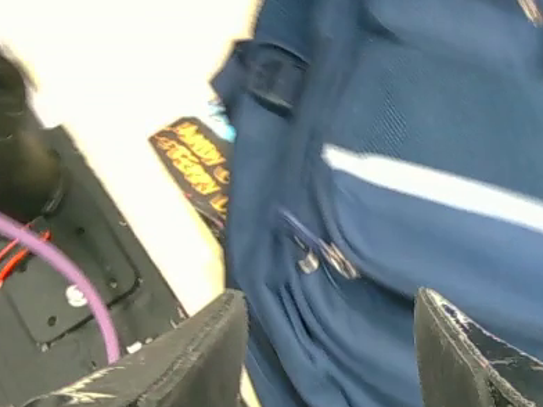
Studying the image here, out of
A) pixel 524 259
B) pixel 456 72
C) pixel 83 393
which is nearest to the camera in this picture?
pixel 83 393

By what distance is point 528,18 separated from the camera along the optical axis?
31.5 centimetres

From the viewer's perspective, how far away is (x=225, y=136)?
361 mm

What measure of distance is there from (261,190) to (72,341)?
14.8cm

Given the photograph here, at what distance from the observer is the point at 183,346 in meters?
0.10

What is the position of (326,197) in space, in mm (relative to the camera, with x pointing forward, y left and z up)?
(250, -25, 3)

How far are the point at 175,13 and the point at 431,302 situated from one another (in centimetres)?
35.0

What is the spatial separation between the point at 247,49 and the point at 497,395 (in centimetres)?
30.3

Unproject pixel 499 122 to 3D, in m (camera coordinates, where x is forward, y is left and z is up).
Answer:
(0.280, -0.120, 0.043)

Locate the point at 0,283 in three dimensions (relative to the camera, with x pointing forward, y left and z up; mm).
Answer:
(350, 165, -49)

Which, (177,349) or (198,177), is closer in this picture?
(177,349)

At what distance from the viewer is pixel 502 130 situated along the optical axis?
0.28 m

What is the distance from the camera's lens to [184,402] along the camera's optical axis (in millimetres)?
88

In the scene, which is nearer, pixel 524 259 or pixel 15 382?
pixel 524 259

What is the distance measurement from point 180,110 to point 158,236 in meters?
0.09

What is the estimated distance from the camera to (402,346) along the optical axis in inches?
8.99

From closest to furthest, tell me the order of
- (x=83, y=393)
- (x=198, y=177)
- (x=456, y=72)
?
1. (x=83, y=393)
2. (x=456, y=72)
3. (x=198, y=177)

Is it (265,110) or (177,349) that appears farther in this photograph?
(265,110)

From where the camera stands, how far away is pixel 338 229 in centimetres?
24.2

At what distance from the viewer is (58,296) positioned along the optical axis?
34.1cm

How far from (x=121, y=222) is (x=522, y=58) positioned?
10.50 inches

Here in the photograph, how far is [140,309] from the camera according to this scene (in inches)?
13.49

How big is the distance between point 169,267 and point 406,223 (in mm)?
171
